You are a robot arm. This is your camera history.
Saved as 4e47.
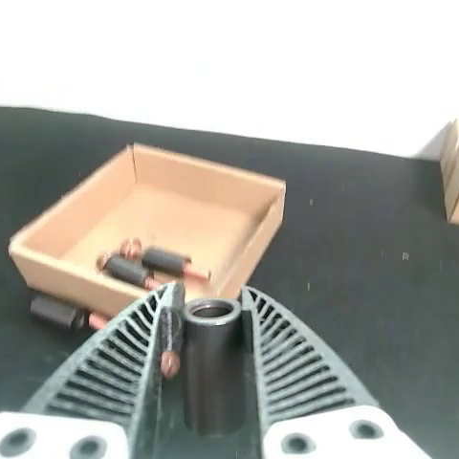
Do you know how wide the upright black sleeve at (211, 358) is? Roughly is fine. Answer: Just about 18 millimeters.
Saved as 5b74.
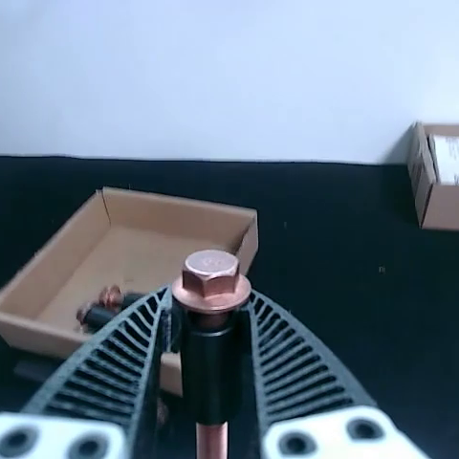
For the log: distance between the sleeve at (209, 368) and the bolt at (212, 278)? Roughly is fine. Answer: Approximately 27 millimeters.
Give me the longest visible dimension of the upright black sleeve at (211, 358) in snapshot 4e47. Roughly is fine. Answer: It comes to about 41 millimeters.
